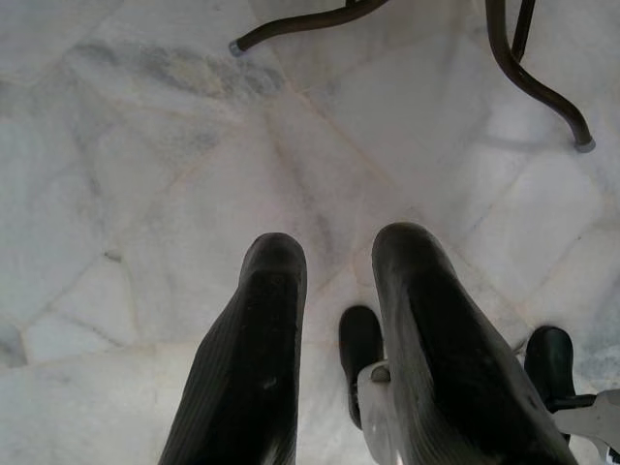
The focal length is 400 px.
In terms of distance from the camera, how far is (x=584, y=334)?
0.65 m

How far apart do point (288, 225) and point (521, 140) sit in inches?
17.25

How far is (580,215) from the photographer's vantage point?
2.199ft

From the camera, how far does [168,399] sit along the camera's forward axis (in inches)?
25.83

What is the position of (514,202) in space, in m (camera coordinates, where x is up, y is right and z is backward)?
(0.054, 0.352, -0.674)

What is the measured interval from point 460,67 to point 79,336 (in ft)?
2.70

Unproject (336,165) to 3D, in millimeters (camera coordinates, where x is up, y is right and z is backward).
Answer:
(120, 44, -683)

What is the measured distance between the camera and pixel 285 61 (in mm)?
704

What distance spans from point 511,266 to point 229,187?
503 mm

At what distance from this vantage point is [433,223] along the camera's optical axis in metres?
0.67

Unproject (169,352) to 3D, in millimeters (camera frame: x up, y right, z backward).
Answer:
(-200, -242, -663)

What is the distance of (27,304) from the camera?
684mm

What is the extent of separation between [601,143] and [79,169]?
93.5 cm

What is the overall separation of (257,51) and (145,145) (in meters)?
0.26

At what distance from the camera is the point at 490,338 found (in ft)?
0.22

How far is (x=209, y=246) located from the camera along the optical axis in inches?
26.57

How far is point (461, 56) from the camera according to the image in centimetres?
70.2

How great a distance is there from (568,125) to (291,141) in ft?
1.62
